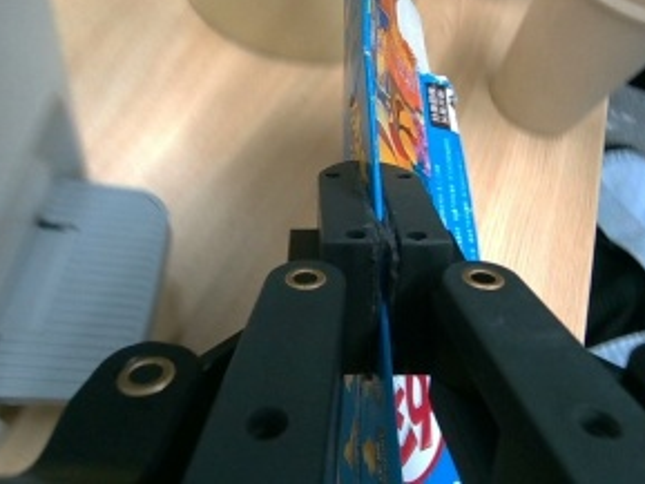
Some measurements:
**Width across the ribbed grey pedal, please.**
40 millimetres.

**how long the ribbed grey pedal in real life**
64 millimetres.

